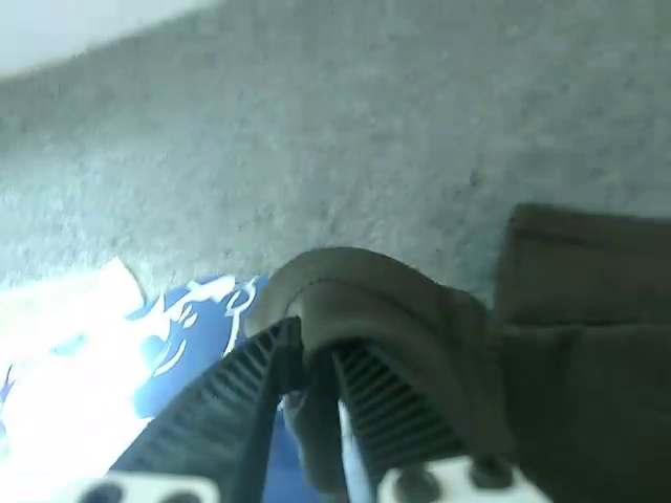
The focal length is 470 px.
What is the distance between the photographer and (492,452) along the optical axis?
0.266 ft

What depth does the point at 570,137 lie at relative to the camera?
29.3 cm

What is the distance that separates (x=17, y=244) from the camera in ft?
1.336

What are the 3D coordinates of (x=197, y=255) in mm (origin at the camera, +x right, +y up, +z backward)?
(-101, -2, -350)

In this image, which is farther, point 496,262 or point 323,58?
point 323,58

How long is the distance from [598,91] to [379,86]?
0.142 meters

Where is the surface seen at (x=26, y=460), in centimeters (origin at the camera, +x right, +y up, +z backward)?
(-22.3, -15.1, -34.3)

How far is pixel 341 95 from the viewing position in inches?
13.81

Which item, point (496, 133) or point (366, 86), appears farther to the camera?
point (366, 86)

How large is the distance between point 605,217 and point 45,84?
1.610ft

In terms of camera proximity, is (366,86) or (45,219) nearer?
(366,86)

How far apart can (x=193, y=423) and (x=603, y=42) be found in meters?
0.334

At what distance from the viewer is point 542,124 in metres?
0.300

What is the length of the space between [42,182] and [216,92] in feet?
0.585

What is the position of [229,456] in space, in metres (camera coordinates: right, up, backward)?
(-0.018, -0.035, -0.082)

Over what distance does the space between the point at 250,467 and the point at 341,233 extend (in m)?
0.242

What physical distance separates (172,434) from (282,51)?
0.349 meters

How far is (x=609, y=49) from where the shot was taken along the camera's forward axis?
29.9 centimetres

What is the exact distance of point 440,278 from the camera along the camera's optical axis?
0.963ft

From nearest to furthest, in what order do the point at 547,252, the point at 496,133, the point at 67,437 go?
1. the point at 547,252
2. the point at 496,133
3. the point at 67,437

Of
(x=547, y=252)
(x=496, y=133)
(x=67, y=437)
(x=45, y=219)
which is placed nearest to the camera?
(x=547, y=252)

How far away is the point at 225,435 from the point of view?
87 mm

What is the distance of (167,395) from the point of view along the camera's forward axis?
0.809ft
